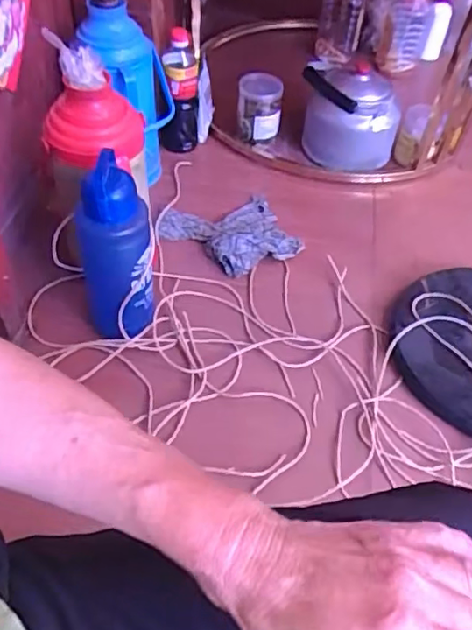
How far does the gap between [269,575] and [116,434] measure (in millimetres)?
110

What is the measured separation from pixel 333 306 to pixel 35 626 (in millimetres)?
779

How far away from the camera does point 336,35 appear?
5.123 ft

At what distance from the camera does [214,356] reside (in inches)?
38.01

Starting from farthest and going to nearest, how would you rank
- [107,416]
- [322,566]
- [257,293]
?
[257,293] → [107,416] → [322,566]

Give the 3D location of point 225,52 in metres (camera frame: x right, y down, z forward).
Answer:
(-0.028, -0.703, 1.519)

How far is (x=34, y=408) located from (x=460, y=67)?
3.466 feet

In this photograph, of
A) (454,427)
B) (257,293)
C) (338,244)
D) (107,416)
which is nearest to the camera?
(107,416)

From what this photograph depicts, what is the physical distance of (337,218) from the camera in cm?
121.0

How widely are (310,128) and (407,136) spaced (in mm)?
210

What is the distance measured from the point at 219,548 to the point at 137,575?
10.6 centimetres

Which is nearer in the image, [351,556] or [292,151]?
[351,556]

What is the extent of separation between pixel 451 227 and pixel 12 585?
105.7 centimetres

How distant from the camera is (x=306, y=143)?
127.1cm

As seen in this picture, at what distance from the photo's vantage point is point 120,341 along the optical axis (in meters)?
0.939

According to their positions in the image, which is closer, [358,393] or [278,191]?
[358,393]

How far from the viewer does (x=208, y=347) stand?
0.972 metres

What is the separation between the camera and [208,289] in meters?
1.039

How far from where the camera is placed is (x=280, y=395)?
3.011 feet

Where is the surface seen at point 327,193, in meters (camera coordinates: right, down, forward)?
(0.197, -0.263, 1.232)

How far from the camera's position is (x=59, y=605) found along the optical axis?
13.90 inches

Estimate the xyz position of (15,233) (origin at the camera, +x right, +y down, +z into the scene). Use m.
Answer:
(-0.385, -0.144, 1.022)
